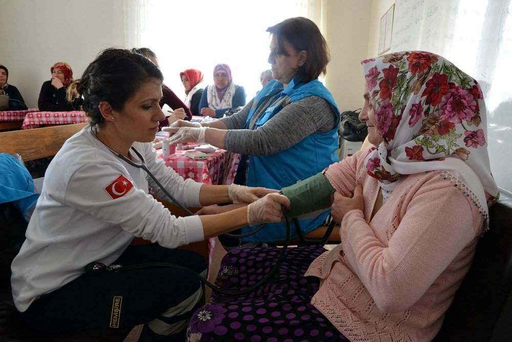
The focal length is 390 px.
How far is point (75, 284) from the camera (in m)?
0.899
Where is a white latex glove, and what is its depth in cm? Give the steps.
Pixel: (247, 193)
Opposite edges: (227, 194), (278, 192)
Size in the image = √((278 − 227)² + (194 − 192)²) = 51 px
Physical size ≈ 15.9 cm
Distance = focal length × physical size ÷ size in the image = 390 × 15.9 ÷ 51 = 121.6 cm
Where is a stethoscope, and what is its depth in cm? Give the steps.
Pixel: (103, 267)
Opposite edges: (91, 132), (274, 272)
Size in the image = √((274 − 91)² + (272 − 132)²) = 230 px
Physical size ≈ 54.7 cm
Distance = focal length × physical size ÷ size in the image = 390 × 54.7 ÷ 230 = 92.8 cm
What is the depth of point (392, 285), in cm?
73.8
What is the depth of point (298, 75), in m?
1.450
